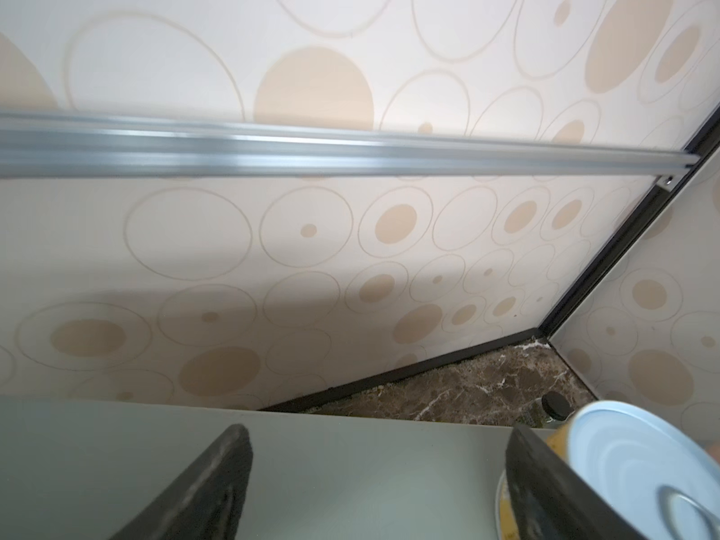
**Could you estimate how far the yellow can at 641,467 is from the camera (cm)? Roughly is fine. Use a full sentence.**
Measured from the camera, the yellow can at 641,467 is 11 cm away.

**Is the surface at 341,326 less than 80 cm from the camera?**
Yes

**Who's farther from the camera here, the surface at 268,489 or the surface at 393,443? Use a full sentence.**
For the surface at 268,489 versus the surface at 393,443, the deeper object is the surface at 393,443.

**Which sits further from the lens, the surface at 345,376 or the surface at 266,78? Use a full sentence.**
Comparing the surface at 266,78 with the surface at 345,376, the object at greater depth is the surface at 345,376.

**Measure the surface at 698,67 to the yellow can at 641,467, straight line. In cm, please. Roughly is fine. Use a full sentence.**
The vector from the surface at 698,67 to the yellow can at 641,467 has a length of 55 cm.

